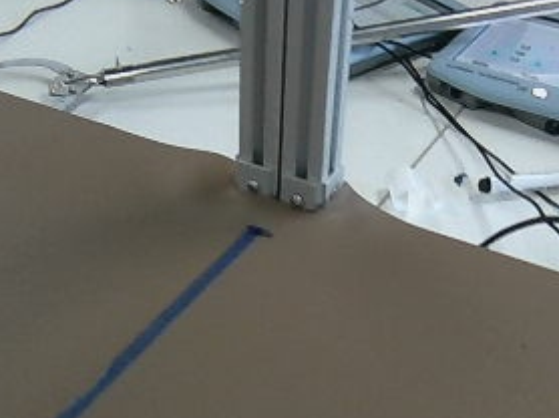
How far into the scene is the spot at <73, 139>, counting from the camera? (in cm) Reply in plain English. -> It's roughly 68.3 cm from the lens.
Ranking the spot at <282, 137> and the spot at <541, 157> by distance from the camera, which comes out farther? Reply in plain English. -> Looks like the spot at <541, 157>.
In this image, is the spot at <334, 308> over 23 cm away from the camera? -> yes
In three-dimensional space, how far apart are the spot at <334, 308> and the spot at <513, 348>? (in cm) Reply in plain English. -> approx 10.4 cm
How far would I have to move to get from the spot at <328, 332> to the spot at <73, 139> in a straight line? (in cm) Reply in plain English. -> 26.8 cm
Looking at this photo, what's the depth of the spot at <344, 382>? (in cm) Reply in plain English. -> It's roughly 48.8 cm from the lens.
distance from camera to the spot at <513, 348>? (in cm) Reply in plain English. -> Around 51.3 cm.
